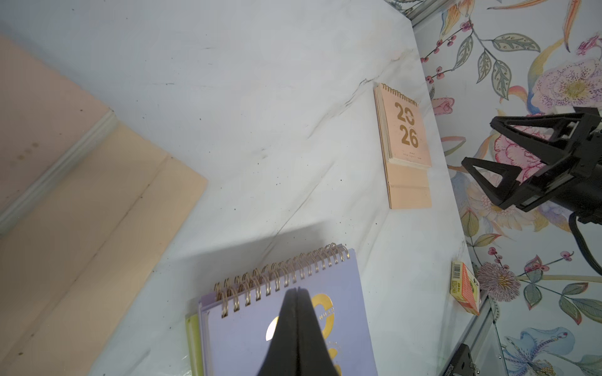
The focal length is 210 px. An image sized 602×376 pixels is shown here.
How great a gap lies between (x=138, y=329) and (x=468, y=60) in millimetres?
782

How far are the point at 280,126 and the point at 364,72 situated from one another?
235 mm

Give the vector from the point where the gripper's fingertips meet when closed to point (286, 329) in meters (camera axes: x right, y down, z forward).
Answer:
(-0.004, -0.005, -0.025)

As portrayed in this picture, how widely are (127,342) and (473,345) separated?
0.614 meters

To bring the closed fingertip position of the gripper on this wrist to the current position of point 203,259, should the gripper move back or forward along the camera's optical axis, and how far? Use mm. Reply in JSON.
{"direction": "forward", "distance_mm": 81}

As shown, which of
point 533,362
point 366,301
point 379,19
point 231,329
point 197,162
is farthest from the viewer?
point 533,362

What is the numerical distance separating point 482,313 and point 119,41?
0.794m

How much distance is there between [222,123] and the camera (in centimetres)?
20.7

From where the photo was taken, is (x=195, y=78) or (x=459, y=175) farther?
(x=459, y=175)

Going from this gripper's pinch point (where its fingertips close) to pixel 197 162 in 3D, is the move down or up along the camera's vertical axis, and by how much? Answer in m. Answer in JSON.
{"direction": "up", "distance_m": 0.068}

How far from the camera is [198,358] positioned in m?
0.151

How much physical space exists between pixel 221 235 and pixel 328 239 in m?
0.129

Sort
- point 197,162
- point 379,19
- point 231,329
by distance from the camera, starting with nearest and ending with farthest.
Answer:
point 231,329
point 197,162
point 379,19

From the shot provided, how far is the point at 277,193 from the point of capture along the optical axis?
22.9 cm

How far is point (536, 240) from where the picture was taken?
0.480 metres

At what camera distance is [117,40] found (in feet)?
0.551

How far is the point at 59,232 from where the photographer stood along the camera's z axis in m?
0.129

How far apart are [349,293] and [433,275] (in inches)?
11.31

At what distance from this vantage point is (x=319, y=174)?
27.0 centimetres

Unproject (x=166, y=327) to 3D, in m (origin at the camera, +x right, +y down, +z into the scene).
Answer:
(-0.097, 0.099, 0.154)

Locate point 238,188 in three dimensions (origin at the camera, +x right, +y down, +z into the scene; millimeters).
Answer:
(-58, 4, 205)

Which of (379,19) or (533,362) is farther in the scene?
(533,362)

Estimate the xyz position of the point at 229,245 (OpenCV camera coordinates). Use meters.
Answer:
(-0.062, 0.052, 0.190)

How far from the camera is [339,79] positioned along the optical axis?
333 mm

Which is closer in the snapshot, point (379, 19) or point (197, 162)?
point (197, 162)

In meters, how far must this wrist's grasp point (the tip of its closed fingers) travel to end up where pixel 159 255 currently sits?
0.121

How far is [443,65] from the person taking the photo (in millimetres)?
585
